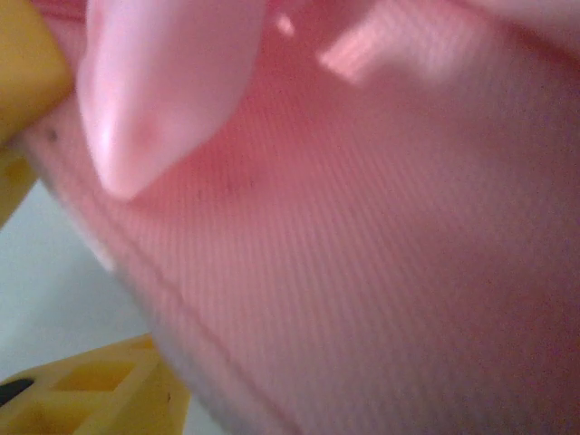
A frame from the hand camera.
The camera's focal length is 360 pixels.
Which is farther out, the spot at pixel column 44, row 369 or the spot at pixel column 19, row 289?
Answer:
The spot at pixel column 19, row 289
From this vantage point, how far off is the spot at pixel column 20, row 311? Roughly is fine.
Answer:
Approximately 8 inches
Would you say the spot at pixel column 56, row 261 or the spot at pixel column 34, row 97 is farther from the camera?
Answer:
The spot at pixel column 56, row 261
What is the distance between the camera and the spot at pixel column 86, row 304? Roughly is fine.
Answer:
Approximately 7 inches
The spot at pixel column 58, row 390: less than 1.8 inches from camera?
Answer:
No
